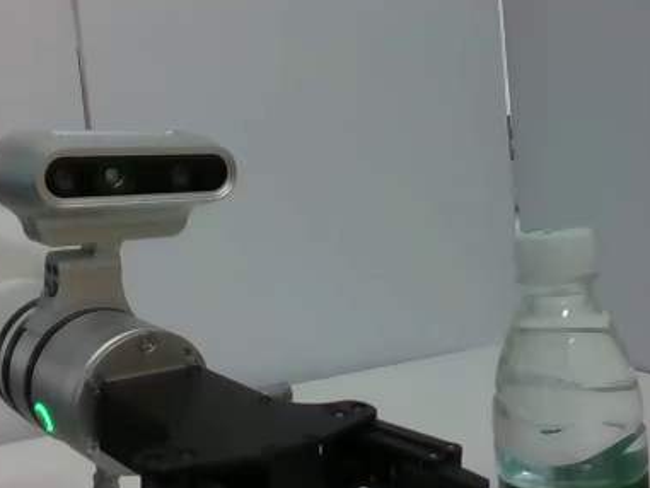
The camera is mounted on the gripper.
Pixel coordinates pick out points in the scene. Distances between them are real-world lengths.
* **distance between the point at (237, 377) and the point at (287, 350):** 0.051 meters.
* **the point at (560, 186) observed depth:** 0.949 meters.
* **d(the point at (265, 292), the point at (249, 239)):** 0.050 meters.
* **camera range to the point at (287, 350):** 0.951 meters.
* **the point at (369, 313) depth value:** 0.978 meters.
